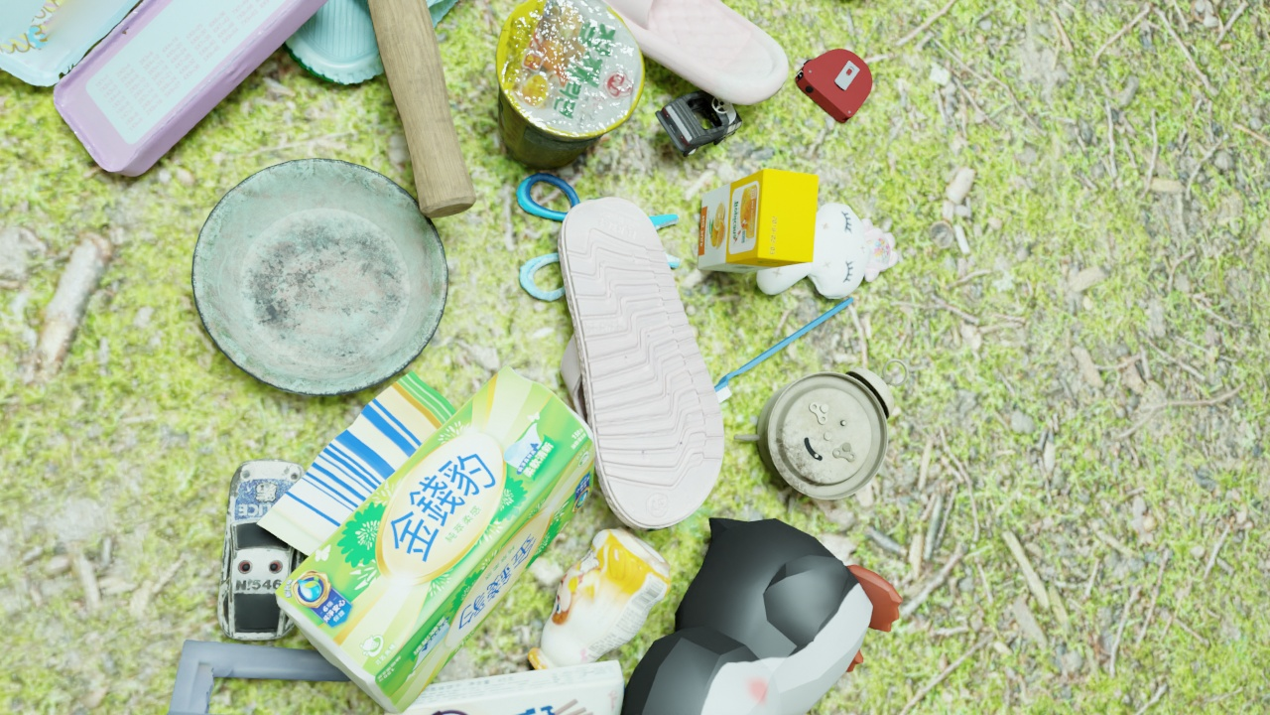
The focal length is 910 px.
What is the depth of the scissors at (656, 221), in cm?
68.2
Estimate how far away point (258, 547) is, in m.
0.55
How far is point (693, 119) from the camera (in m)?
0.67
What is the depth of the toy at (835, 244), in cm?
71.9
